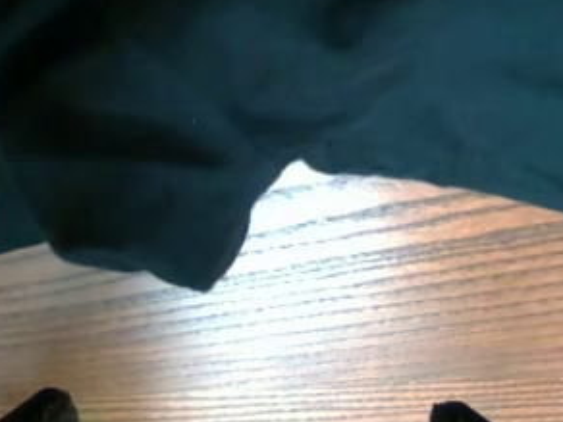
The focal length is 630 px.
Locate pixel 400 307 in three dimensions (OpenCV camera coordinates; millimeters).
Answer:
(47, 39, 255)

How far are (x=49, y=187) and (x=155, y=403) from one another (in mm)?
122

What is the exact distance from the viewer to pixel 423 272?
0.246m

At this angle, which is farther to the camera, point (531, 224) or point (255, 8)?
point (531, 224)

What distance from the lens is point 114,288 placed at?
0.766ft

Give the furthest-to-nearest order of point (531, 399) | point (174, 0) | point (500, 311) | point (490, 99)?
point (531, 399) > point (500, 311) > point (490, 99) > point (174, 0)

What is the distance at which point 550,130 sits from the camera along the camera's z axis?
21.7cm

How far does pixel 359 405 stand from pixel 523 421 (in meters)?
0.082

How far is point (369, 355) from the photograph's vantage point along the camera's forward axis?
26.7cm

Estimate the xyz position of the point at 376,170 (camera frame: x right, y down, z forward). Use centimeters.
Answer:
(3.3, -1.4, 21.7)

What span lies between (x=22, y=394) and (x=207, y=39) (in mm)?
171

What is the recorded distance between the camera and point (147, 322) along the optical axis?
0.244 meters

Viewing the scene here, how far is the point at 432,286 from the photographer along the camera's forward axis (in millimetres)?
250

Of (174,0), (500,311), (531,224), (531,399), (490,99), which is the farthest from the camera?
(531,399)

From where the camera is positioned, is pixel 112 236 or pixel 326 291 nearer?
pixel 112 236

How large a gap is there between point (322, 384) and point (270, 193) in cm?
9.9

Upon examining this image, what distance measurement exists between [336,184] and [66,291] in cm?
10.8

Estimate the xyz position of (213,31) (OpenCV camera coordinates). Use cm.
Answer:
(-2.0, -5.2, 18.1)

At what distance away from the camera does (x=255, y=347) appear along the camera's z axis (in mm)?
258

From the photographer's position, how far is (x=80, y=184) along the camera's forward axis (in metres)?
0.189

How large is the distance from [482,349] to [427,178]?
9.4cm

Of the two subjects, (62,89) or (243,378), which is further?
(243,378)

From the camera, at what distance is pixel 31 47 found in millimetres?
180
